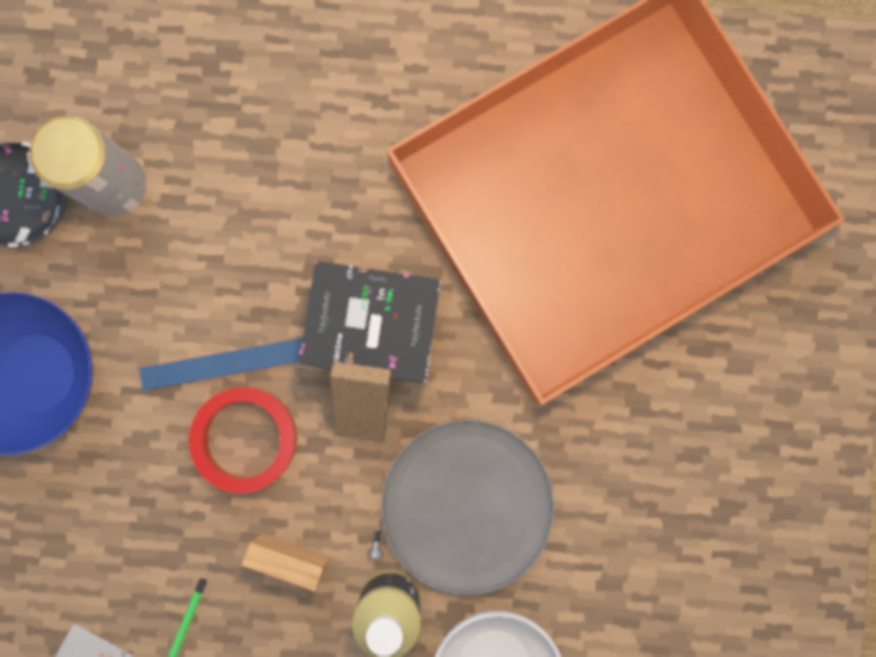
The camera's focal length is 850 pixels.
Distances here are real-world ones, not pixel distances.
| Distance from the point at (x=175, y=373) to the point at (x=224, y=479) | 11.7 cm |
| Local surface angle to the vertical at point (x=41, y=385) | 90 deg |
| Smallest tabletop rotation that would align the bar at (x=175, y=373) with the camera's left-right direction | 11 deg |
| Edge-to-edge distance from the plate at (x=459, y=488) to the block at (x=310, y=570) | 6.1 cm |
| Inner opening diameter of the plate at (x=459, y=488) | 16.7 cm |
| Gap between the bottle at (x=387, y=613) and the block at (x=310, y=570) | 4.1 cm |
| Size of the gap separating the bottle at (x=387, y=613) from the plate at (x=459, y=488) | 0.6 cm |
